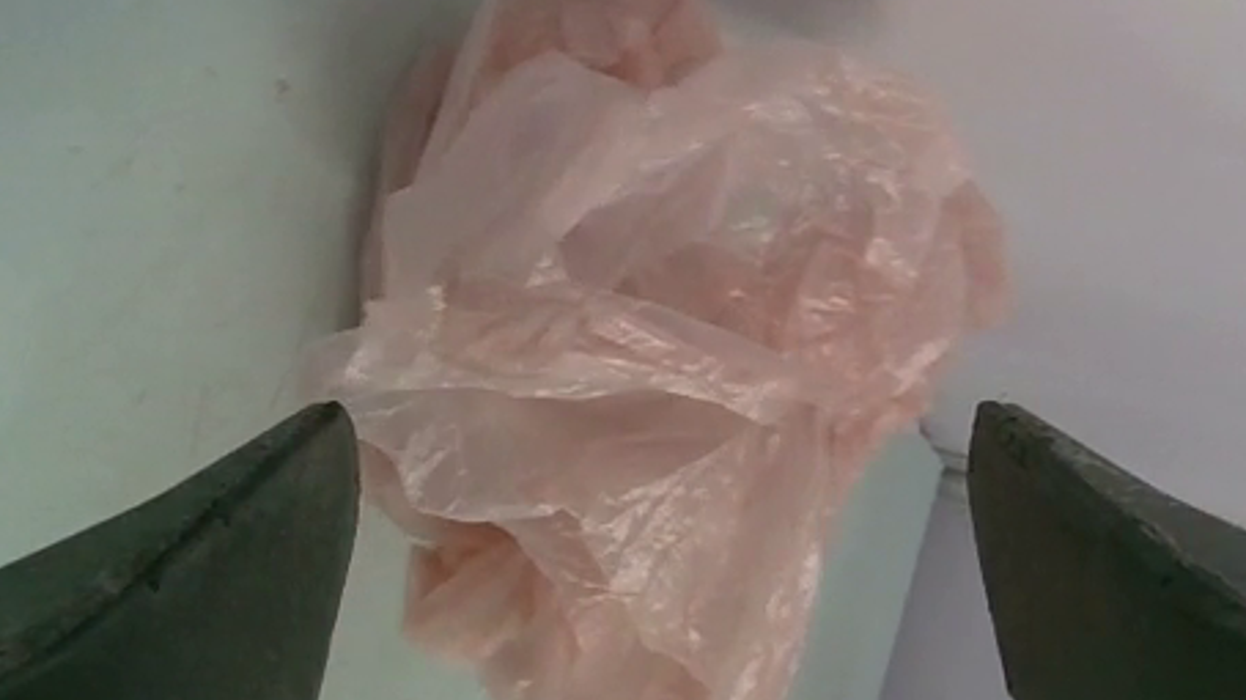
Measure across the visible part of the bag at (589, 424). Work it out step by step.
Physical size ≈ 11.9 cm
Edges: (470, 663), (779, 45)
Apparent size = √((779 − 470)² + (663 − 45)²) = 691 px
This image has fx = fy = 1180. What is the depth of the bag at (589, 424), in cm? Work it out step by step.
Distance = focal length × physical size / apparent size = 1180 × 11.9 / 691 = 20.3 cm
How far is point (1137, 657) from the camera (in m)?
0.096
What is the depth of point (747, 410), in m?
0.193
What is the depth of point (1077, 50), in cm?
26.0
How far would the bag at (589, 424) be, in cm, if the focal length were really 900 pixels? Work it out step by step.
Distance = focal length × physical size / apparent size = 900 × 11.9 / 691 = 15.5 cm
